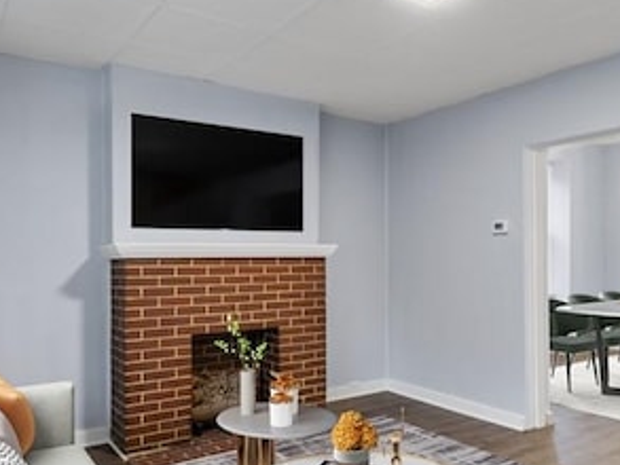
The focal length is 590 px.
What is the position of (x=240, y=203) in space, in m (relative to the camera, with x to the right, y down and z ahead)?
(-0.50, -0.21, 4.40)

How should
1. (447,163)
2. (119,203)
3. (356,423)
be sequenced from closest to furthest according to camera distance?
(356,423), (119,203), (447,163)

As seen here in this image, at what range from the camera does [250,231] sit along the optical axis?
14.6ft

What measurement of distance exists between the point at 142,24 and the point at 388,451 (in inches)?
99.8

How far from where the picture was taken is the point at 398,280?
17.7ft

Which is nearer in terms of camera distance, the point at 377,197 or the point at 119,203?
the point at 119,203

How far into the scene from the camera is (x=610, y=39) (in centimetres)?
334

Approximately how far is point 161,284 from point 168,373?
592 millimetres

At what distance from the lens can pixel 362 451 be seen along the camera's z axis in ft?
7.41

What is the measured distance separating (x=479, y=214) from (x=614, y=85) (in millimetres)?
1376

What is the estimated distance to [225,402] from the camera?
442 cm

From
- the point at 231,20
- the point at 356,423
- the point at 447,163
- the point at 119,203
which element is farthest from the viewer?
the point at 447,163

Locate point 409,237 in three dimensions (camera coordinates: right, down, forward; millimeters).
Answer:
(920, 53, 5300)

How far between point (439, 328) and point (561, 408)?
3.88 ft

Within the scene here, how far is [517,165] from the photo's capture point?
428 cm

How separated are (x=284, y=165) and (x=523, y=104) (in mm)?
1837

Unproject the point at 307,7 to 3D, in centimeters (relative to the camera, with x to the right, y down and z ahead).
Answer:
(0, -114, 301)

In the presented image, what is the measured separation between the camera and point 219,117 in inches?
171

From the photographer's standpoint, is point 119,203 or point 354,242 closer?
point 119,203

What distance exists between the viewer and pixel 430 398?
196 inches

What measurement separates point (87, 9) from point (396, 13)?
5.18 feet

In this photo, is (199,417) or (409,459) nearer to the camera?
(409,459)

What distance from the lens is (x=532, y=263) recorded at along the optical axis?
13.8ft
